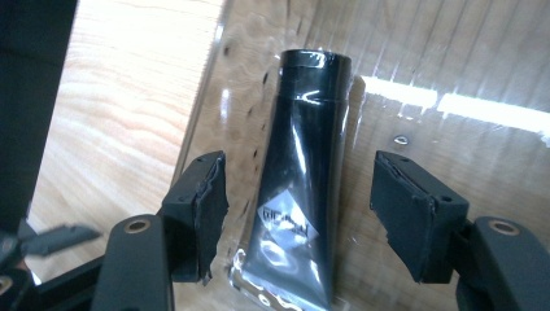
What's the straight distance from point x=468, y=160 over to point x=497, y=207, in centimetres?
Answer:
2.6 centimetres
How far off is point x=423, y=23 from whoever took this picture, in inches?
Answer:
5.8 inches
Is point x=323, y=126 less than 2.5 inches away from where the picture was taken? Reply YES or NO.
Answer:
NO
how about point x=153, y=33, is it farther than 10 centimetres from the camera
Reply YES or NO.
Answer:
YES
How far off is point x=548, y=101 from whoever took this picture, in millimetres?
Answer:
126 millimetres
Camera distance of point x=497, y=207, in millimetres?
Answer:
134 millimetres
